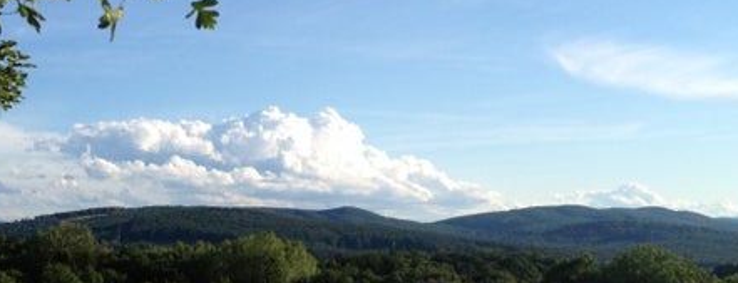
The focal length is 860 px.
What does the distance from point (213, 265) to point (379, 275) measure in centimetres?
1484

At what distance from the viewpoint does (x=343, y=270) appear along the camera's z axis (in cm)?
7571

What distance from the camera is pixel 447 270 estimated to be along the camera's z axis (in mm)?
76204

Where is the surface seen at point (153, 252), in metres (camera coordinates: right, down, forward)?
(-18.77, 9.61, 73.77)

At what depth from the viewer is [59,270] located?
2387 inches

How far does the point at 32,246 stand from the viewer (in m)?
66.1

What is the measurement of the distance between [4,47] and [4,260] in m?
59.8

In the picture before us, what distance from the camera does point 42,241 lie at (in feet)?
222

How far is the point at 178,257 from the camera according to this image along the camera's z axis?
74059mm

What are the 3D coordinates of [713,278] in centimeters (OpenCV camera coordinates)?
(1964, 788, 5108)

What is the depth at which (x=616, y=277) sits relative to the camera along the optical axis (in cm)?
5271

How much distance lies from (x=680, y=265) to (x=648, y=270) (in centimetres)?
182

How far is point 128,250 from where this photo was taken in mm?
71209

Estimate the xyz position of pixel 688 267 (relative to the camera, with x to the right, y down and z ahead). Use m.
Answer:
(18.48, 7.31, 51.72)

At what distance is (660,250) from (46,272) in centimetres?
4122

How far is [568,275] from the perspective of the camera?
5881 centimetres
